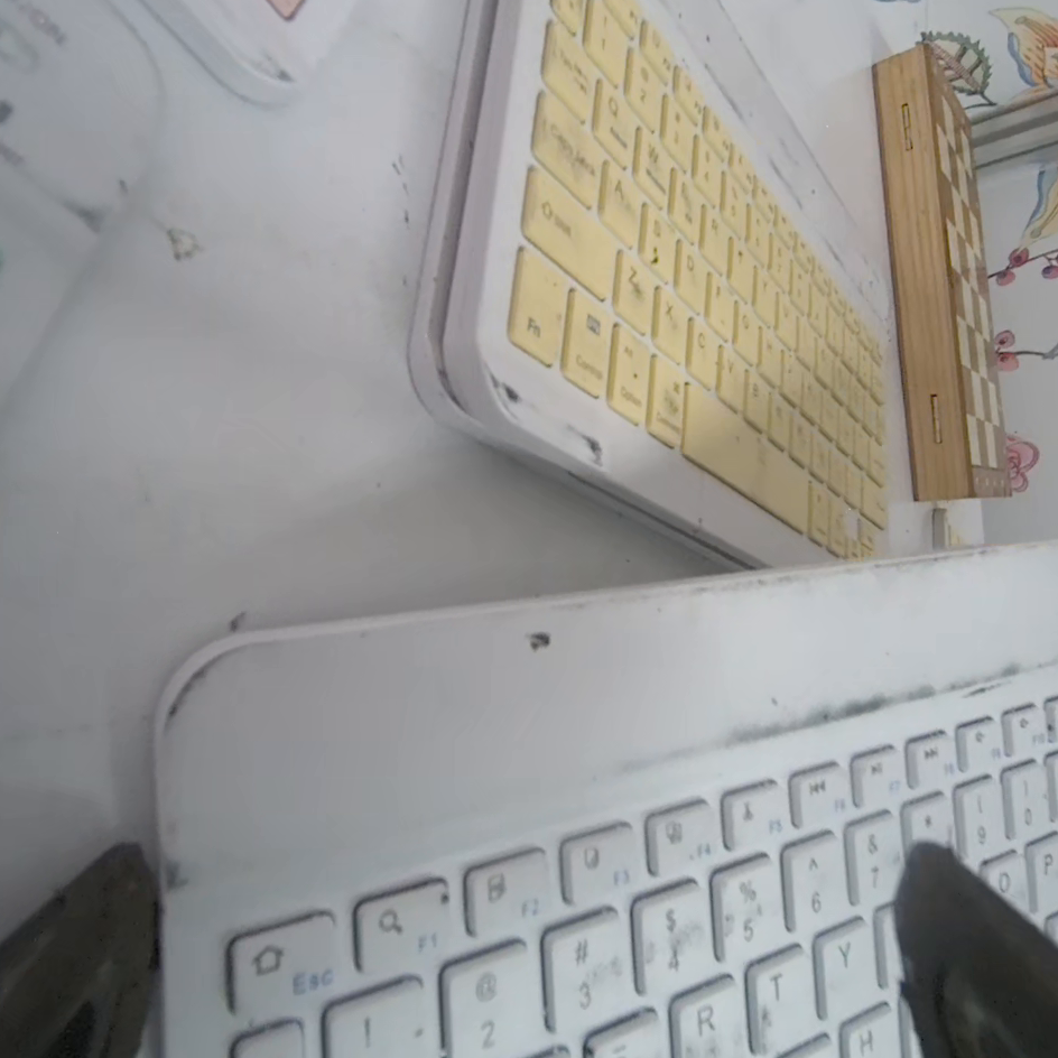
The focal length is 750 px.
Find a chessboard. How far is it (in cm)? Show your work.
Position in the image: (934, 203)
Edges: (915, 48), (962, 498)
Apparent span = √((962 - 915)² + (498 - 48)²) = 452 px
True span ≈ 23.9 cm
Distance = focal length · true span / apparent span = 750 · 23.9 / 452 = 39.7 cm
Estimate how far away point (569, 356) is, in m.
0.147
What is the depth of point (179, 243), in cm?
10.8
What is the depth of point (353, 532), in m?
0.126
